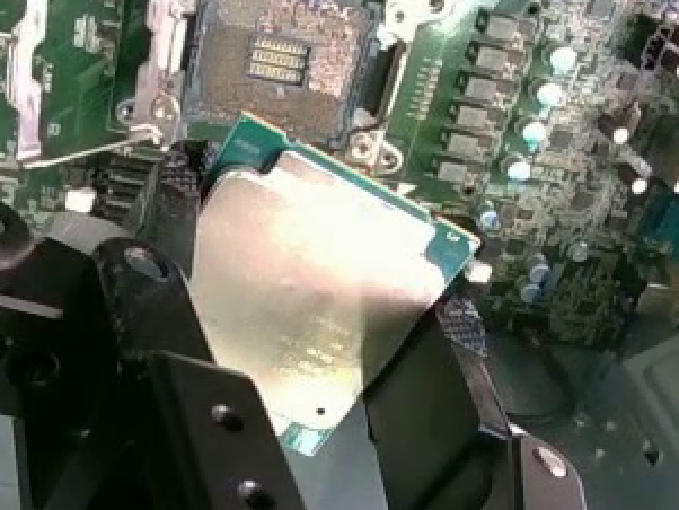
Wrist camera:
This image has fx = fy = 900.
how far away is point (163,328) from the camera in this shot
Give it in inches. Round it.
Approx. 4 inches
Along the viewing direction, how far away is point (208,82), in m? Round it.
Approx. 0.31 metres
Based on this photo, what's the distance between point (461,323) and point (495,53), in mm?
Approx. 178 millimetres
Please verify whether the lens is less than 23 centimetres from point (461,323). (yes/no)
Yes
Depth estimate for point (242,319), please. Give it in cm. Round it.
Approx. 15 centimetres
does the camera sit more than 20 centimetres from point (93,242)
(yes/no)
No
